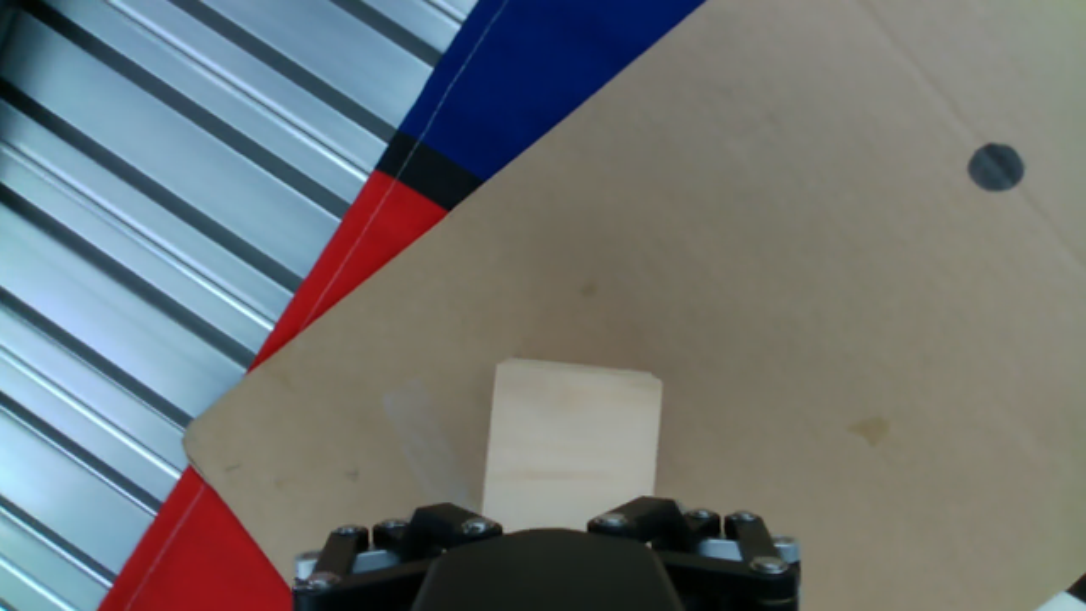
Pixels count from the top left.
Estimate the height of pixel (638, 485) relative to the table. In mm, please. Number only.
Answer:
59
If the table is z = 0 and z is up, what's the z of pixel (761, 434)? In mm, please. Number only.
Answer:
0
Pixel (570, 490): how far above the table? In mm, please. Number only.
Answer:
59
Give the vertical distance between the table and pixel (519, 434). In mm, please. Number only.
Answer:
59
